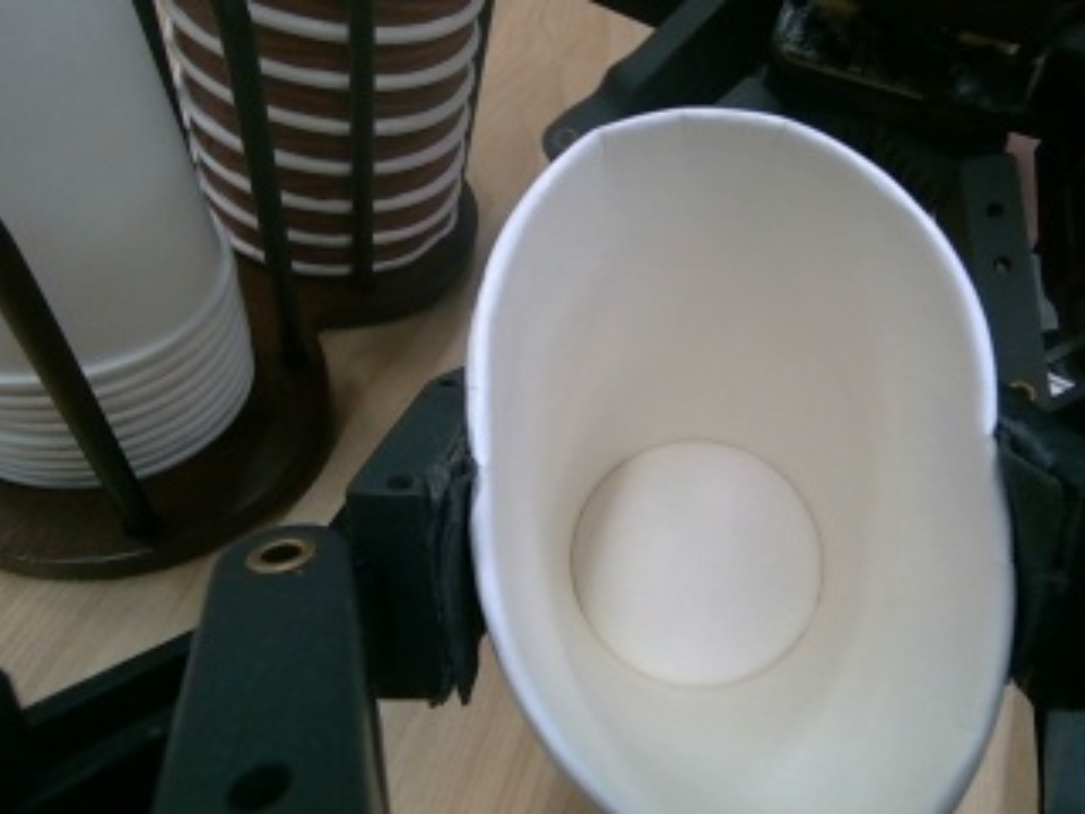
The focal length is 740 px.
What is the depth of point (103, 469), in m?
0.160
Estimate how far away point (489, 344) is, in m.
0.080
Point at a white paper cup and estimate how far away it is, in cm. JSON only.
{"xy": [740, 517], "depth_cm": 14.4}
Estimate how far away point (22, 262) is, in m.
0.115
